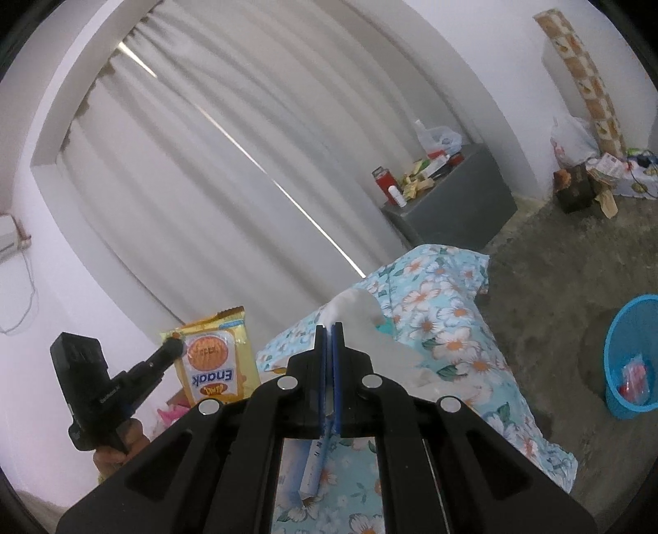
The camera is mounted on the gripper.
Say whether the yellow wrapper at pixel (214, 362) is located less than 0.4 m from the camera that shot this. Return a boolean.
true
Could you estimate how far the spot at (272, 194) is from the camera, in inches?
46.0 in
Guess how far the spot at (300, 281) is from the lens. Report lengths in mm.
1417 mm
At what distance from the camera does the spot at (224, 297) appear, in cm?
139.9 cm
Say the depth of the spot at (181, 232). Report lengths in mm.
1239 mm
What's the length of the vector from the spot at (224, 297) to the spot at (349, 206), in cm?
87.0 cm
